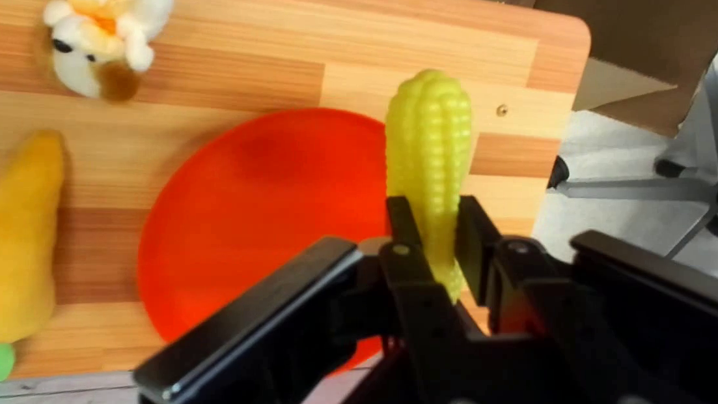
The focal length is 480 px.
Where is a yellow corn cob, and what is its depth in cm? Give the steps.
Location: (430, 110)
Edges: (386, 183), (460, 186)
Apparent size = √((460 - 386)² + (186 - 183)²) = 74 px
True size ≈ 2.7 cm
Distance from the camera = focal length · true size / apparent size = 480 · 2.7 / 74 = 17.5 cm
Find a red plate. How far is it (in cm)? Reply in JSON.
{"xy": [280, 187], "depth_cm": 28.0}
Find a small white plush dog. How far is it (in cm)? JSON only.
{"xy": [109, 17], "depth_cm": 20.9}
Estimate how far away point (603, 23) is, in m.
0.73
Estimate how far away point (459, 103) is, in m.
0.16
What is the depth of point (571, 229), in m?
1.10
